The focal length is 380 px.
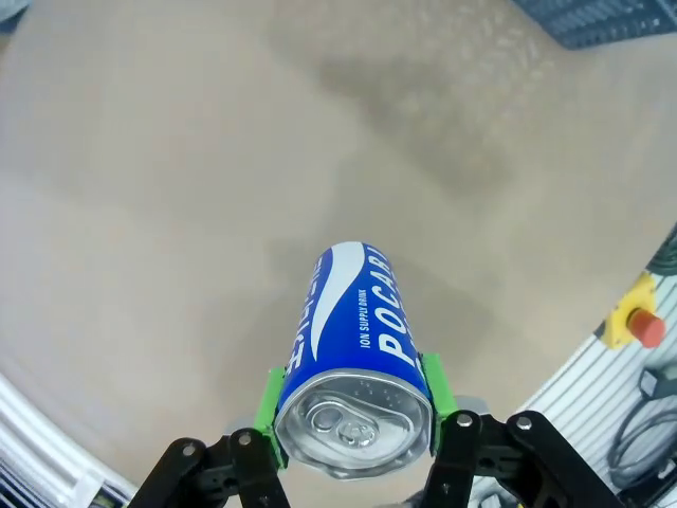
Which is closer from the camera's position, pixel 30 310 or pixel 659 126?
pixel 659 126

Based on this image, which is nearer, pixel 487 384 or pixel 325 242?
pixel 325 242

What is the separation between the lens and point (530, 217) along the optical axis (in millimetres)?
254

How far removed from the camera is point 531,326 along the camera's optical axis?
0.278 metres

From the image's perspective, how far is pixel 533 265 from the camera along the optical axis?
0.264m

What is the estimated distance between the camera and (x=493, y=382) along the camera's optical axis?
293 millimetres

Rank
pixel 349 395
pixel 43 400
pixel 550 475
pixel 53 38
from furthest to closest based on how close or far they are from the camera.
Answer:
1. pixel 43 400
2. pixel 53 38
3. pixel 349 395
4. pixel 550 475

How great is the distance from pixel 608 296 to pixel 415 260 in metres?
0.176

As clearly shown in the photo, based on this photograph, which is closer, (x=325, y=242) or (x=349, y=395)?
(x=349, y=395)

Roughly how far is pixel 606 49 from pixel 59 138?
443mm

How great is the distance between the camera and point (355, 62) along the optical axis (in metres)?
0.230

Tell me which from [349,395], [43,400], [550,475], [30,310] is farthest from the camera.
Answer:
[43,400]

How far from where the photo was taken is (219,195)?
0.847 ft

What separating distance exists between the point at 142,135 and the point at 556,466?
0.982 feet

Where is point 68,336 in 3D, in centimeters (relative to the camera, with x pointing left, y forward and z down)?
(26.1, 30.1, 7.3)

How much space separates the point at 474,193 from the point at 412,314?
9.8cm

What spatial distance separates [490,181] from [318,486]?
1.041ft

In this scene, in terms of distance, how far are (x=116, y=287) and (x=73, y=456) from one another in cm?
26.5

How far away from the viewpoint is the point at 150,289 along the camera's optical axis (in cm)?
28.1

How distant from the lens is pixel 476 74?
227 millimetres

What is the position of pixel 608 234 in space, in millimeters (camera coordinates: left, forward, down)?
(-214, 253, -21)

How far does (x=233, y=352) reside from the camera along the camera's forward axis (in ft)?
0.964

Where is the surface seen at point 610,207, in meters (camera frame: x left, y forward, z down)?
(-0.213, 0.248, -0.041)
